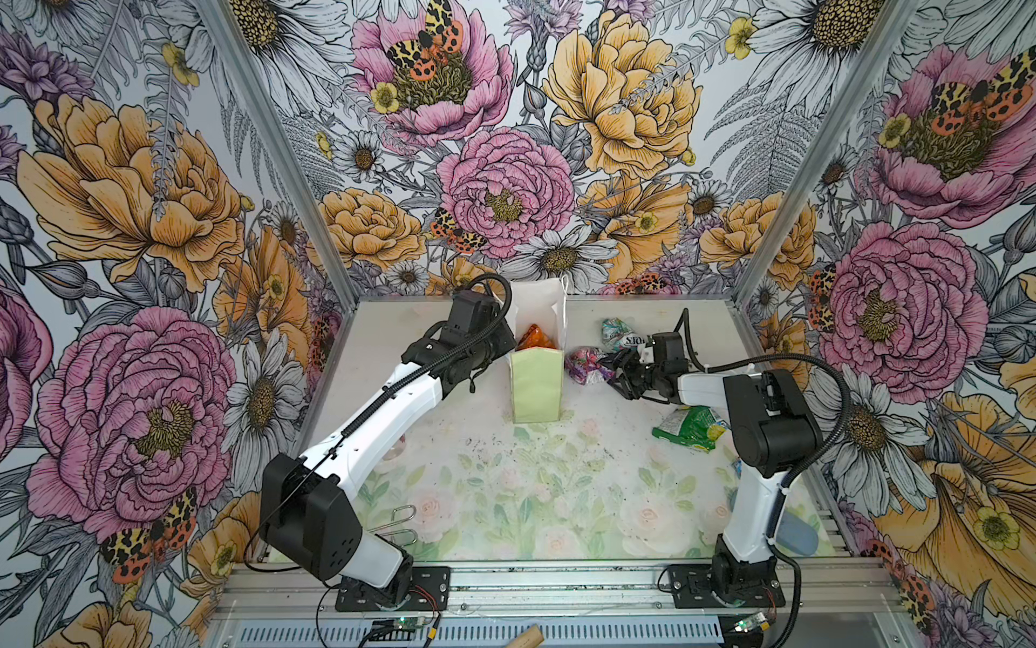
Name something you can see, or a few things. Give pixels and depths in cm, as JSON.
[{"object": "white green paper bag", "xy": [538, 373], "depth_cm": 81.0}, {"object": "orange corn chips bag", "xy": [534, 337], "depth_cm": 99.0}, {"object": "metal paper clip", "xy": [382, 528], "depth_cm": 82.6}, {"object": "aluminium front rail", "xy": [580, 591], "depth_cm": 76.9}]
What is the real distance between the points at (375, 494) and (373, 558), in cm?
31.1
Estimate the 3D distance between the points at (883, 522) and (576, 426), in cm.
61.7
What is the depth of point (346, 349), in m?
1.14
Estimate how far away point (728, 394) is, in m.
0.59
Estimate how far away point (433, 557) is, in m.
0.79
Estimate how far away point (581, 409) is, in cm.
100.5
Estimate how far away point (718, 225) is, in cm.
109.2
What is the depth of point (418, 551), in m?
0.80
